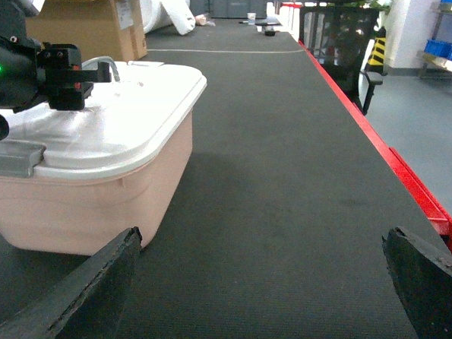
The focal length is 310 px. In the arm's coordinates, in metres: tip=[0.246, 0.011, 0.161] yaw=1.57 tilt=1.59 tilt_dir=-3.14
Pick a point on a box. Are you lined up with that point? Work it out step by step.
Box: pixel (84, 207)
Where the gripper would land, going straight down: below the picture
Error right in the picture ≈ -0.161 m
Error up in the picture ≈ 0.169 m
Picture right, in the arm's axes = (cos(yaw), sin(yaw)) = (cos(1.57), sin(1.57)) = (0.001, 1.000)
Picture up, in the arm's axes = (-sin(yaw), cos(yaw)) = (-1.000, 0.001)
Move = error right * picture right + error up * picture up = -0.161 * (0.001, 1.000) + 0.169 * (-1.000, 0.001) = (-0.169, -0.161) m
Target = tip + move = (0.246, 0.011) + (-0.169, -0.161) = (0.077, -0.150) m
Length of the move = sqrt((-0.169)^2 + (-0.161)^2) = 0.233 m
Lined up (within 0.02 m)? 0.233 >= 0.02, so no
